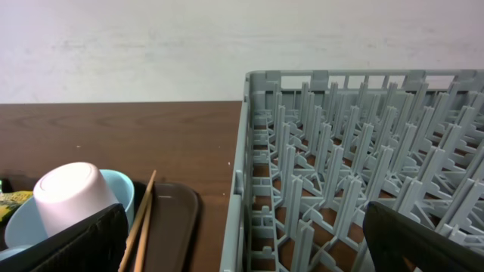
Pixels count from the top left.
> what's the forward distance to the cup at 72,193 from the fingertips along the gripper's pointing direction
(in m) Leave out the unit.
0.112
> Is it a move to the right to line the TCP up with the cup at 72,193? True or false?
false
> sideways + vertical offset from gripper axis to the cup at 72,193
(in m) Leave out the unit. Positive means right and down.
(-0.157, 0.073)
